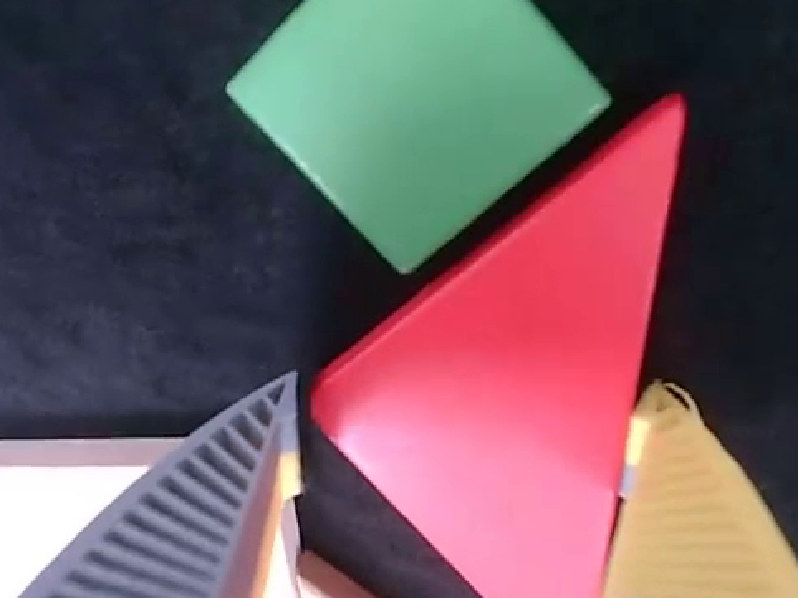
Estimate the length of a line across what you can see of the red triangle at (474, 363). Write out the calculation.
Real size ~ 4.0 cm
Opposite edges: (359, 343), (634, 393)
Apparent size = sqrt((634 - 359)**2 + (393 - 343)**2) = 280 px
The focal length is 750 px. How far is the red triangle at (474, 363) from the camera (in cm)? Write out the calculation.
Distance from the camera = focal length * real size / apparent size = 750 * 4.0 / 280 = 10.7 cm
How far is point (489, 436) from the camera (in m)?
0.11
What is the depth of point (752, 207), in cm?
10.3
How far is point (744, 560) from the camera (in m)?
0.09
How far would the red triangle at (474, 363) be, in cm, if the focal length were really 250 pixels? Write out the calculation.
Distance from the camera = focal length * real size / apparent size = 250 * 4.0 / 280 = 3.6 cm
